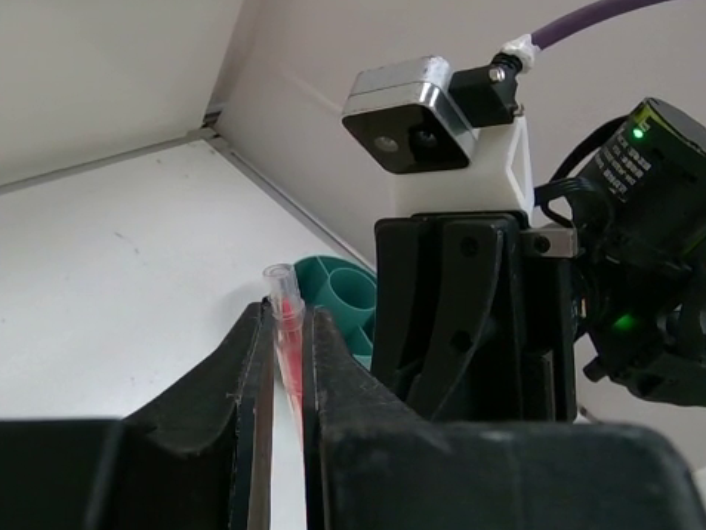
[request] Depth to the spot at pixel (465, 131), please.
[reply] 0.215 m
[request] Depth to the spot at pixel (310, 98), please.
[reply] 0.904 m
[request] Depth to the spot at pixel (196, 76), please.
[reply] 0.842 m
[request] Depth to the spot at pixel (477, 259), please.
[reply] 0.203 m
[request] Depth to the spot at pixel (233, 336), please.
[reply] 0.116 m
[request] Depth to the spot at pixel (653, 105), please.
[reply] 0.242 m
